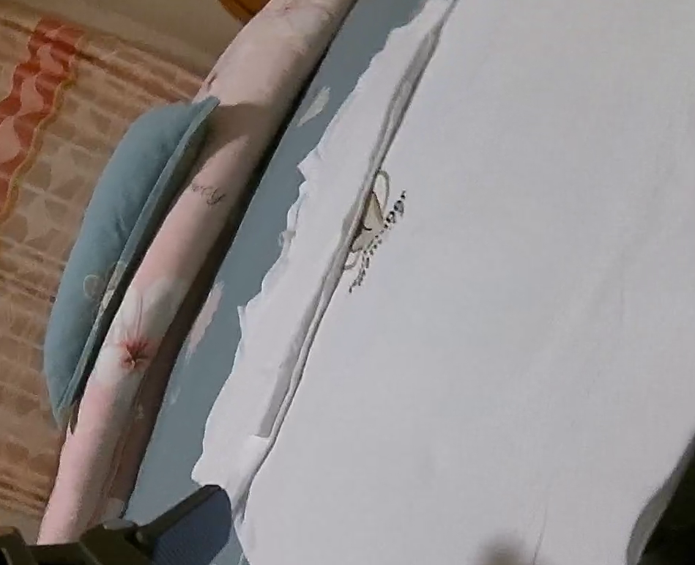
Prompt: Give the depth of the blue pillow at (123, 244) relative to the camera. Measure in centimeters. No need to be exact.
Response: approx. 97 centimeters

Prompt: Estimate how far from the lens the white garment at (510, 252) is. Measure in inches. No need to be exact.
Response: approx. 8 inches

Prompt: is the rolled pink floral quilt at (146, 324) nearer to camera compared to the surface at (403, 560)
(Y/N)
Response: N

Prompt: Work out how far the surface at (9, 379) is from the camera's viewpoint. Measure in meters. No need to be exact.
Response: approx. 2.19 meters

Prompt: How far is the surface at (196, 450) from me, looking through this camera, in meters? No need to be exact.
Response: approx. 0.58 meters

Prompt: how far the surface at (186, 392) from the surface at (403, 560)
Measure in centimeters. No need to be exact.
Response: approx. 65 centimeters

